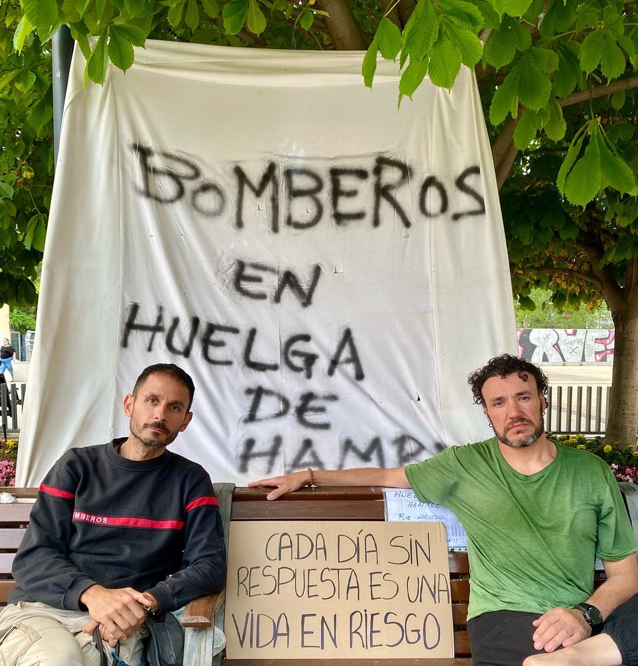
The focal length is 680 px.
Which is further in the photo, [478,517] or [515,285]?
[515,285]

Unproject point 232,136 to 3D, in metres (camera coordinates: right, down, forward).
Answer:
(-0.46, -1.04, 3.59)

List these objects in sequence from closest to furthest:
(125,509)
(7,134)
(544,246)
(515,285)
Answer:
(125,509) < (7,134) < (544,246) < (515,285)

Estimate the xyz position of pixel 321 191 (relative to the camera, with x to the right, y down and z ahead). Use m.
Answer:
(0.01, -0.75, 3.62)

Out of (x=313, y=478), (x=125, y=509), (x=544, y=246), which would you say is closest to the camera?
(x=125, y=509)

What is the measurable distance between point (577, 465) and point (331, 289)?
154 cm

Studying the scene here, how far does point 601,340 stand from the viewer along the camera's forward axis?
1641 inches

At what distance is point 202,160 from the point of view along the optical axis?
359 centimetres

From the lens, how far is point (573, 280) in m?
10.6

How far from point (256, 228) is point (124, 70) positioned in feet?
4.05

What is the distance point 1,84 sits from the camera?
3.71 m

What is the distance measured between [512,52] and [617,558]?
188cm

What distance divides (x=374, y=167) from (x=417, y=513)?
71.2 inches

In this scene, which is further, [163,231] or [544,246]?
[544,246]

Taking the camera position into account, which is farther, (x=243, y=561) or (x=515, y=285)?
(x=515, y=285)

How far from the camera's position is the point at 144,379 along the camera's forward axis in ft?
8.79

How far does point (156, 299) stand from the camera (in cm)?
353

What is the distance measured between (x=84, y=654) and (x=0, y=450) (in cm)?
724

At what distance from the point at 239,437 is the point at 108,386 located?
719 millimetres

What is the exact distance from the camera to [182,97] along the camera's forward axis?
354 cm

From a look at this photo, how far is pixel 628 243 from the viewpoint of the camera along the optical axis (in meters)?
6.98

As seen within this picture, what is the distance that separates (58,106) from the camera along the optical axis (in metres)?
3.45

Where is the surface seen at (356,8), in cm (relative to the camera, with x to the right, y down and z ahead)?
(30, -261, 545)
